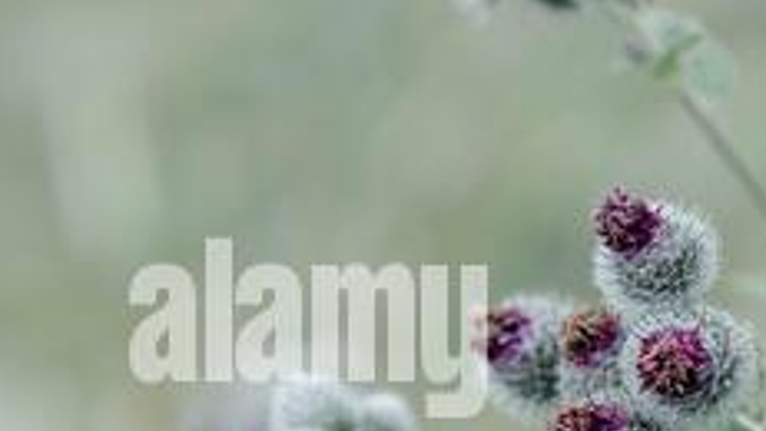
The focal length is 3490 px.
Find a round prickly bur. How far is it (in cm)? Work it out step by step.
Location: (691, 366)
Opposite edges: (621, 369), (757, 359)
Apparent span = √((757 - 621)² + (369 - 359)²) = 136 px
Actual span ≈ 2.2 cm
Depth = focal length · actual span / apparent span = 3490 · 2.2 / 136 = 56.5 cm
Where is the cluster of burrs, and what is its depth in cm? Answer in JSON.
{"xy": [625, 356], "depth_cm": 56.9}
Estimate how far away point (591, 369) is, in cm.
57.6
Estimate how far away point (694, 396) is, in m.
0.56
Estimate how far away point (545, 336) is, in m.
0.59
